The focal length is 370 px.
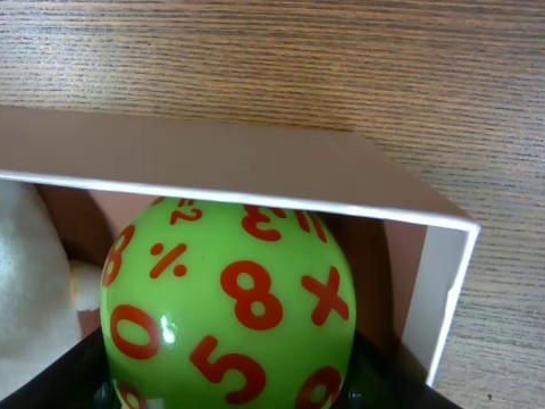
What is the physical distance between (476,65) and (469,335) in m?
0.121

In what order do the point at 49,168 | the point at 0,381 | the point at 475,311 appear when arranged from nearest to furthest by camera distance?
the point at 49,168, the point at 0,381, the point at 475,311

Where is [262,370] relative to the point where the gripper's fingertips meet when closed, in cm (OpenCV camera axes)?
(0.8, -0.4, -2.6)

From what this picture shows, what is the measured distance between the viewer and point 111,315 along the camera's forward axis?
7.3cm

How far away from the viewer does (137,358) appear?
0.225 ft

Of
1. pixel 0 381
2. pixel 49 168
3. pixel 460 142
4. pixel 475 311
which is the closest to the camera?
pixel 49 168

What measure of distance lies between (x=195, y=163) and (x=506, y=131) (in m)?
0.129

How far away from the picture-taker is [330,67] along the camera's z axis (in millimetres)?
143

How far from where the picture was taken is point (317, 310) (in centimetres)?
7.5

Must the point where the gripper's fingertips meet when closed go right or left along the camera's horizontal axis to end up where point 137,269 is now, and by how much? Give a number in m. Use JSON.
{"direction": "left", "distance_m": 0.018}

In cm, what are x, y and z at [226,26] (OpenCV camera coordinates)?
(-1.8, -6.7, 13.8)

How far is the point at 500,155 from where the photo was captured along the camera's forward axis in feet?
0.506

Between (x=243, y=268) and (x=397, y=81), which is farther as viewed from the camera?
(x=397, y=81)

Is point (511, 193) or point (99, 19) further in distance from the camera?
point (511, 193)

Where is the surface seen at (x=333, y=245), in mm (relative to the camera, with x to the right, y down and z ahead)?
(14, 9, 86)

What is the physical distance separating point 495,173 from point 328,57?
0.082 meters

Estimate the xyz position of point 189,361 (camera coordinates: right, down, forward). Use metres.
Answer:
(-0.015, 0.029, 0.066)

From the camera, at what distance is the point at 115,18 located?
13.7 cm

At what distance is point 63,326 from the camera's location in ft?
0.457

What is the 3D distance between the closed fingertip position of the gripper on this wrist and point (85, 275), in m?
0.094

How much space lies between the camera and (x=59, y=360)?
0.217 feet

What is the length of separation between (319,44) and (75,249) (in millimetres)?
138

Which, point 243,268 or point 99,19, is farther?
point 99,19

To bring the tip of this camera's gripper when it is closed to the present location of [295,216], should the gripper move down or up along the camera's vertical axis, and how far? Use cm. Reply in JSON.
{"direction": "up", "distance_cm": 3.2}

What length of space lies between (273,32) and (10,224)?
0.122 m

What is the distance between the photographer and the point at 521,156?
0.506 ft

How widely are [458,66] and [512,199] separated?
0.195 ft
